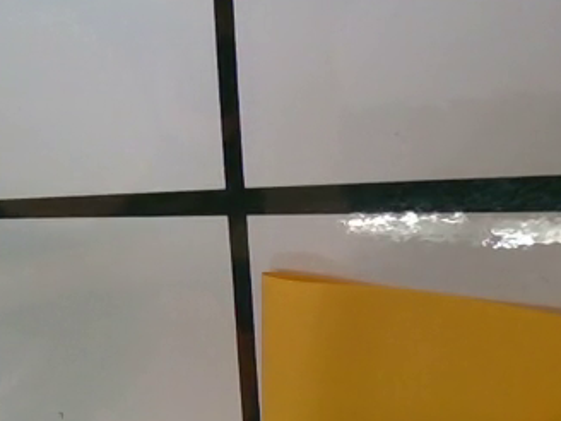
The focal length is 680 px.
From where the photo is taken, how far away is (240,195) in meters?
0.103

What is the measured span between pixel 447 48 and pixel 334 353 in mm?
42

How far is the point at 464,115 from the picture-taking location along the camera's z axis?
3.08 inches

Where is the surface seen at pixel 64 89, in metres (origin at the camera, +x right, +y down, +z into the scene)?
(-0.039, -0.021, 0.130)

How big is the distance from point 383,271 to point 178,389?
0.158ft

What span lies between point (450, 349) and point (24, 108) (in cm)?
9.9

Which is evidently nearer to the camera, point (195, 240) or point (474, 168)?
point (474, 168)

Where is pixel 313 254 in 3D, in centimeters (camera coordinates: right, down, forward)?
(0.5, 0.6, 9.4)

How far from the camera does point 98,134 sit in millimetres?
125

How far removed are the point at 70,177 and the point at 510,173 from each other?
0.085 m

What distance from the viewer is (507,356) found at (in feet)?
0.245

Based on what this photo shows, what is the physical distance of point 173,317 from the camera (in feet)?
0.377

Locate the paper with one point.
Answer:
[495,391]

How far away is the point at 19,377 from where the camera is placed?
15.1 centimetres

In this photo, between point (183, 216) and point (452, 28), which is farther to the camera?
point (183, 216)

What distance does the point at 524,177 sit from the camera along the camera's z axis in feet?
0.242

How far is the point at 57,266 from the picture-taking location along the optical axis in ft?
0.449
